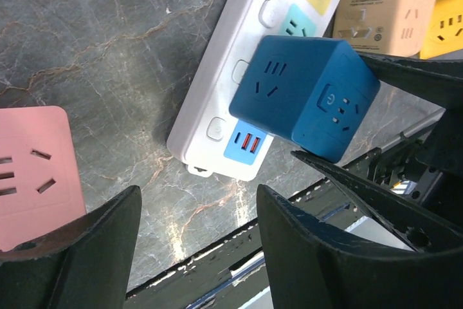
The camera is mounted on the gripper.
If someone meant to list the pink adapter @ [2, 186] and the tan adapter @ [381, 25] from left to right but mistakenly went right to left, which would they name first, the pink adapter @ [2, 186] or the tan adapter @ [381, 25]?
the tan adapter
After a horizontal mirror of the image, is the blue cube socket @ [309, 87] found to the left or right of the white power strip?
left
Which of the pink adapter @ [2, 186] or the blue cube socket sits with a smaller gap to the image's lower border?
the pink adapter
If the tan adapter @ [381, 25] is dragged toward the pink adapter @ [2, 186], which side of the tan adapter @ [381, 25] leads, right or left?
left
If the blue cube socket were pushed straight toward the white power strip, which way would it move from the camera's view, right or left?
left
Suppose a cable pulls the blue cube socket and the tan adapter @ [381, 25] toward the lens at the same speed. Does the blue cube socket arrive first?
yes
